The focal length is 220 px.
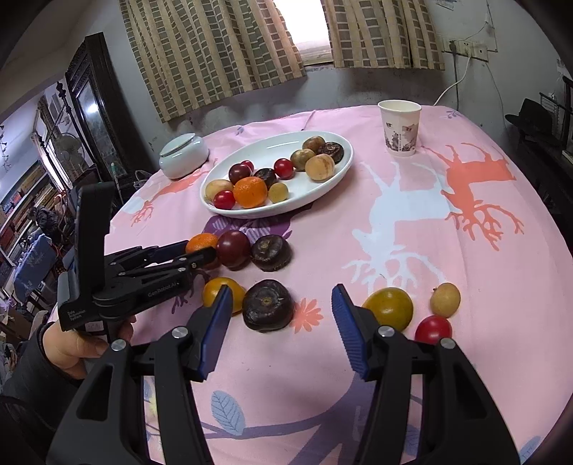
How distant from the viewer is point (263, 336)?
0.18m

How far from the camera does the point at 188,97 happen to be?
0.97 metres

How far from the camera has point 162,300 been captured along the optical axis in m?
0.15

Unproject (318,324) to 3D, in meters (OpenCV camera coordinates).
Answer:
(0.029, 0.077, 0.173)

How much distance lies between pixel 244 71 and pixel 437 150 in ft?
2.72

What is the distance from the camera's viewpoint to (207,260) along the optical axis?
0.732 feet

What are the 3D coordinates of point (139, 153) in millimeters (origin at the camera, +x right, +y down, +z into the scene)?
(-1096, -608, 1336)

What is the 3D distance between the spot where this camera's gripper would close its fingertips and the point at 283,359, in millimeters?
73

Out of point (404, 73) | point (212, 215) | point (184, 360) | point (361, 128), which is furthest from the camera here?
point (404, 73)

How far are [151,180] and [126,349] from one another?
0.65 m

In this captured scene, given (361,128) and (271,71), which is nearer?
(361,128)

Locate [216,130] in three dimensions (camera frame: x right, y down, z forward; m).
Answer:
(-0.403, -0.621, 1.172)

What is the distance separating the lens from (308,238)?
0.25 meters

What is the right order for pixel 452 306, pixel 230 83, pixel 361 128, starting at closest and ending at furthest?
1. pixel 452 306
2. pixel 361 128
3. pixel 230 83

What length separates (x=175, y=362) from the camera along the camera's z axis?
0.192 feet

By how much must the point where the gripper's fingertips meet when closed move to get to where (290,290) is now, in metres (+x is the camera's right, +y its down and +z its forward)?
(0.005, 0.018, 0.076)

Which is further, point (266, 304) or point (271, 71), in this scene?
point (271, 71)

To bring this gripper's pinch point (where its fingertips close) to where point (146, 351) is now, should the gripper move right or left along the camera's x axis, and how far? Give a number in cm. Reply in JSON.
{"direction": "left", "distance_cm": 5.6}

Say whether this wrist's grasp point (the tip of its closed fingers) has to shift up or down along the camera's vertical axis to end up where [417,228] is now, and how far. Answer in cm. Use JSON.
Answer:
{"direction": "up", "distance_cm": 4.2}

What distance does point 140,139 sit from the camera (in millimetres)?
1321

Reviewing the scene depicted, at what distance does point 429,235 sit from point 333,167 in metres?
0.16

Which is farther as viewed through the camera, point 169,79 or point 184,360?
point 169,79

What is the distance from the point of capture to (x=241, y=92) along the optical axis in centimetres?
84.6

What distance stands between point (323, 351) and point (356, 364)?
0.294ft

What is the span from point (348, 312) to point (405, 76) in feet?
3.53

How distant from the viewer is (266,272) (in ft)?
0.75

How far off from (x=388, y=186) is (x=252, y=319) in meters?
0.23
